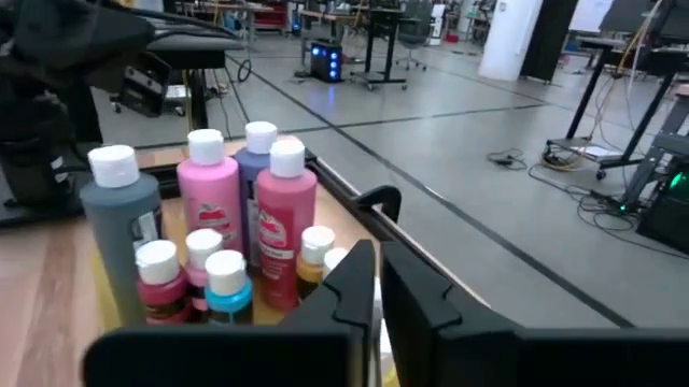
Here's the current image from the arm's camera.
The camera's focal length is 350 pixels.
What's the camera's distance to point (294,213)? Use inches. 11.3 in.
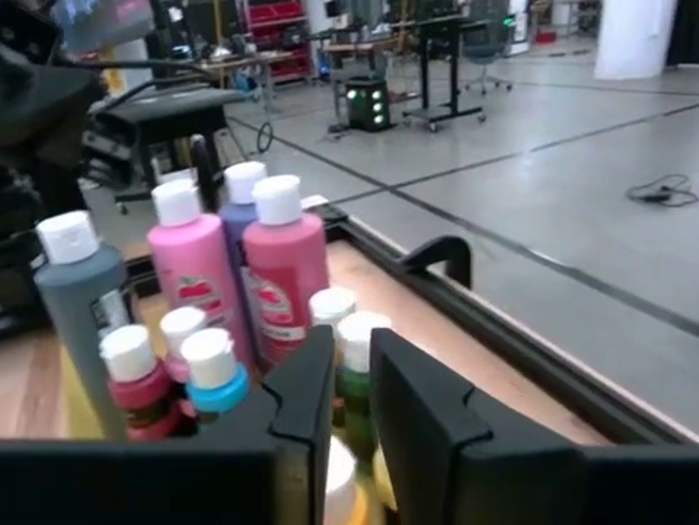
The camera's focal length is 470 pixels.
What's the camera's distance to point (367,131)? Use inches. 195.5 in.
